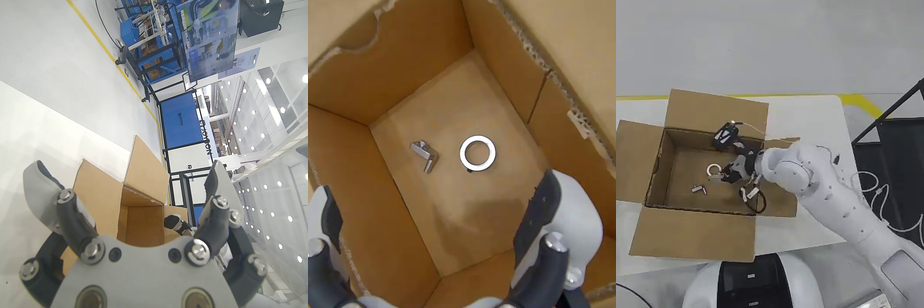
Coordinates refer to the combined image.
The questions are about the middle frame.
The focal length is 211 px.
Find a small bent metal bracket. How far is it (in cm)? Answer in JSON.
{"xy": [427, 154], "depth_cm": 31.1}
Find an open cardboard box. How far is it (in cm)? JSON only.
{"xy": [603, 39], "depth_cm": 12.0}
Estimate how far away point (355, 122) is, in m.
0.342
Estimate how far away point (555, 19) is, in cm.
13.3
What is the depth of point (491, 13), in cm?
17.3
